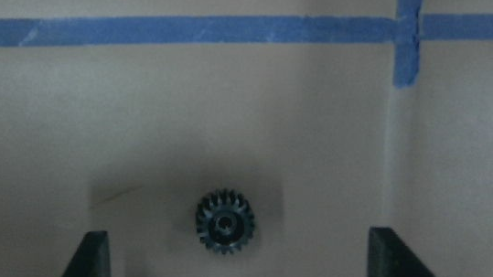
sideways + vertical offset from gripper axis to the small black toothed bearing gear at (225,219)
Use a full sentence.
The gripper is lined up with the small black toothed bearing gear at (225,219) once it moves 0.2 inches left and 0.3 inches up.
